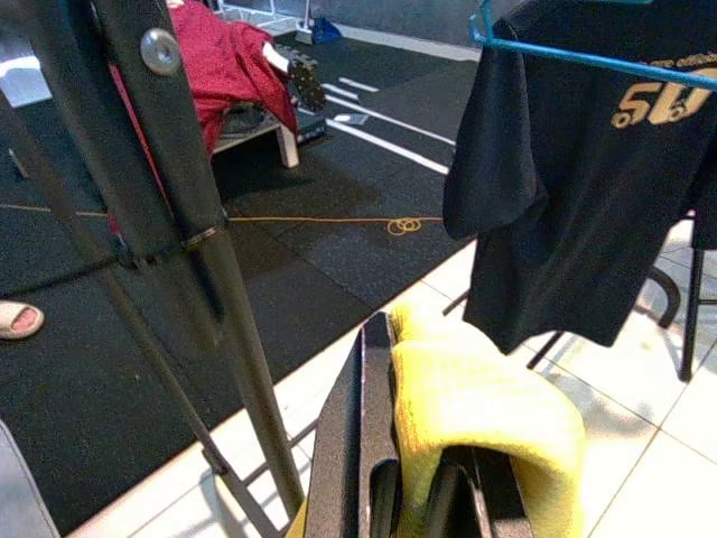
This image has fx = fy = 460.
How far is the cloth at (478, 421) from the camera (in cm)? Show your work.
Physical size ≈ 2.9 cm
Endpoints: (394, 421), (582, 421)
Size in the image = 582 − 394 = 188 px
Distance from the camera = focal length × physical size ÷ size in the image = 460 × 2.9 ÷ 188 = 7.1 cm
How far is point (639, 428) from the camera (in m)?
0.946
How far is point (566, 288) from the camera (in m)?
0.727
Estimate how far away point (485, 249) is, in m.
0.638
